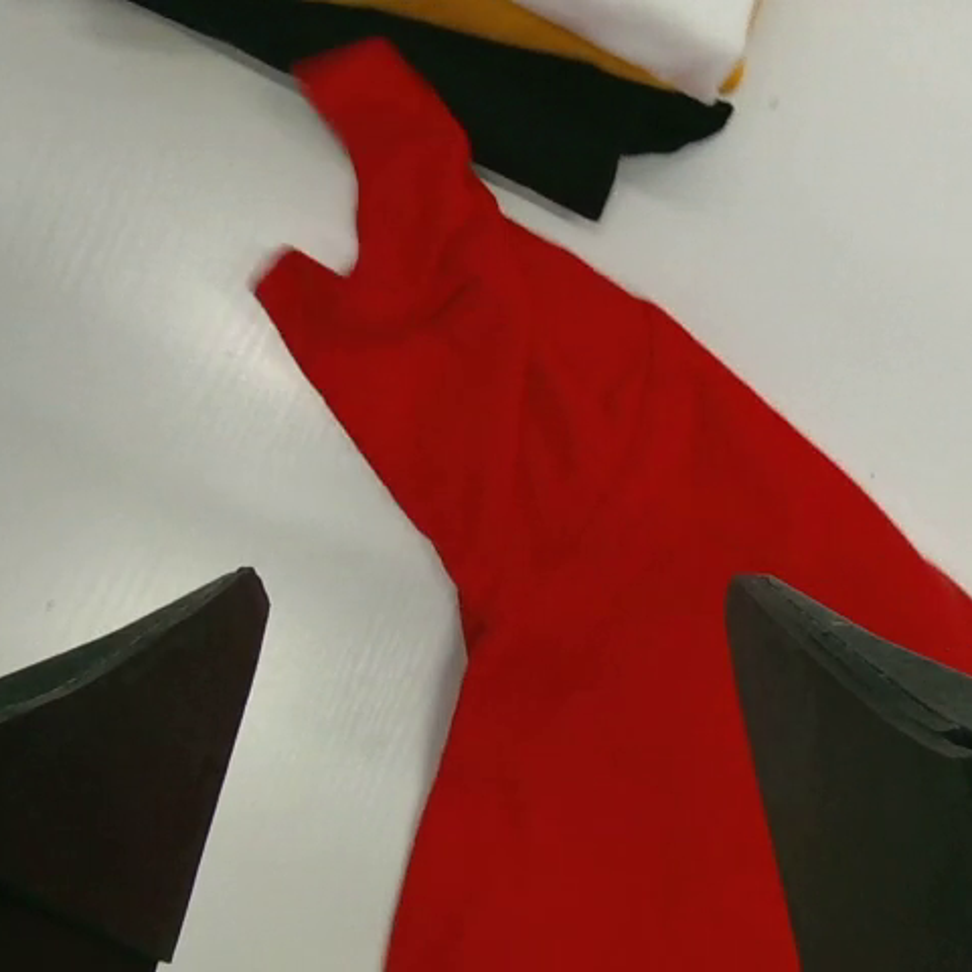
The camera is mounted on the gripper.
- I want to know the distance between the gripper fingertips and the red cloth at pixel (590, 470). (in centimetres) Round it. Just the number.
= 15
